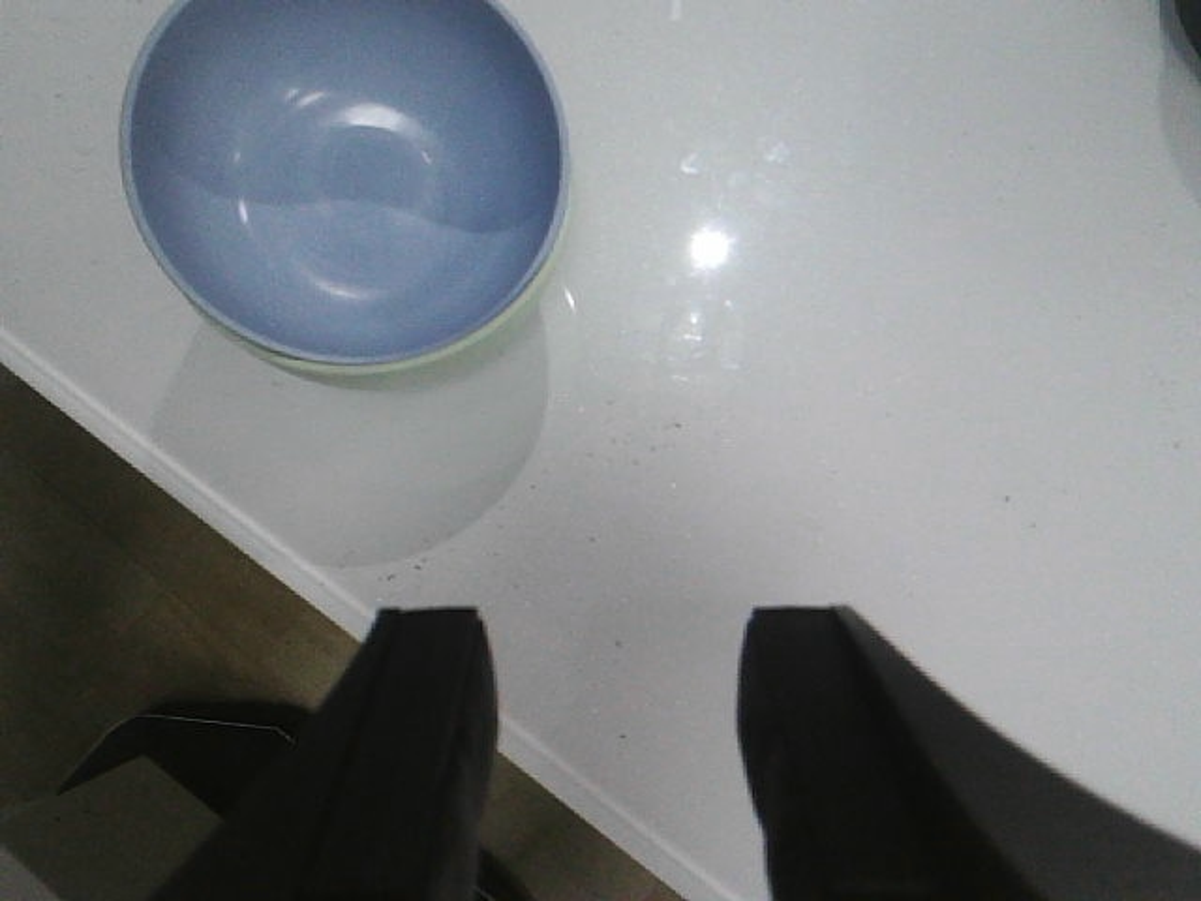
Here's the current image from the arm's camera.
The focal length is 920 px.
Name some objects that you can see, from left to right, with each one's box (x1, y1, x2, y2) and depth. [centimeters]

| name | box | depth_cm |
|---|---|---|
| blue bowl | [122, 0, 567, 368] | 34.7 |
| black object | [739, 608, 1201, 901] | 8.3 |

